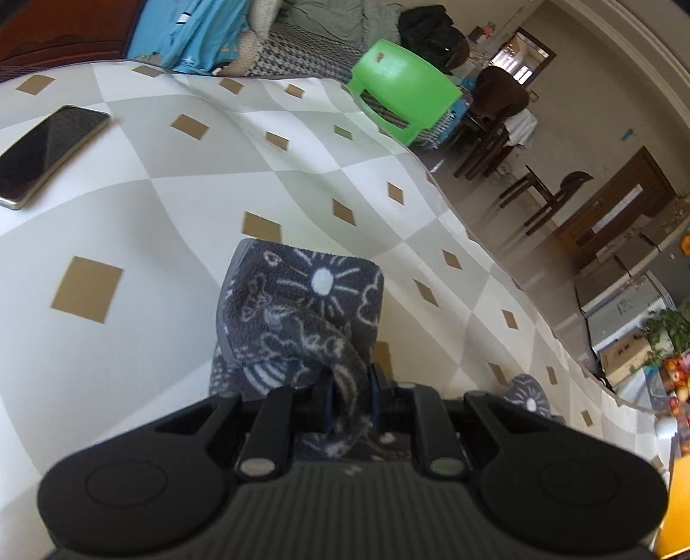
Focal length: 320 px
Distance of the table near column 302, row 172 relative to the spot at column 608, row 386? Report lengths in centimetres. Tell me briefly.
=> Just about 200.2 cm.
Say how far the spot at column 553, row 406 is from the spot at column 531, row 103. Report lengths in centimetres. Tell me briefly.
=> It's about 450.9 cm.
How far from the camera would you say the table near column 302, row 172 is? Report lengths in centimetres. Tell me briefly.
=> Maybe 45.0 cm.
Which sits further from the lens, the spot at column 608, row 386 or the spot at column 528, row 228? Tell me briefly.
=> The spot at column 528, row 228, by depth.
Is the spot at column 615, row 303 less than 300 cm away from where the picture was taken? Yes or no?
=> yes
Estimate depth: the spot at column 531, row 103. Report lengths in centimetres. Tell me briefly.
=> The camera is 330.6 cm from the spot at column 531, row 103.
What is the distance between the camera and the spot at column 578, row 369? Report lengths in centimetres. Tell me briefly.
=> 68.0 cm from the camera.
